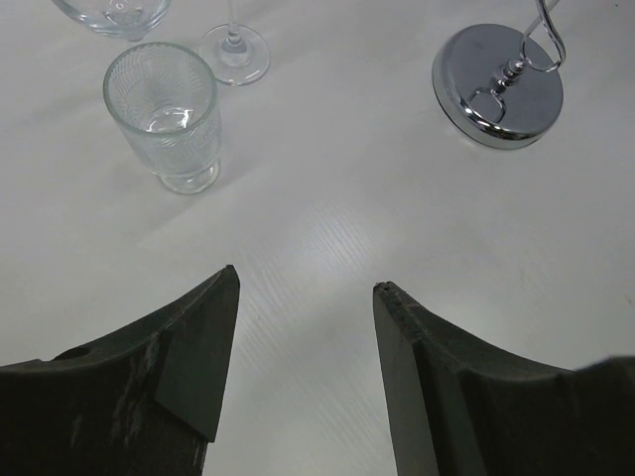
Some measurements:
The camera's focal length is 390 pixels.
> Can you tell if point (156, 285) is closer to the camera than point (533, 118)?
yep
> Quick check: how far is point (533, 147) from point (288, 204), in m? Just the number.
0.277
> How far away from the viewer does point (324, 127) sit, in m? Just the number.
0.381
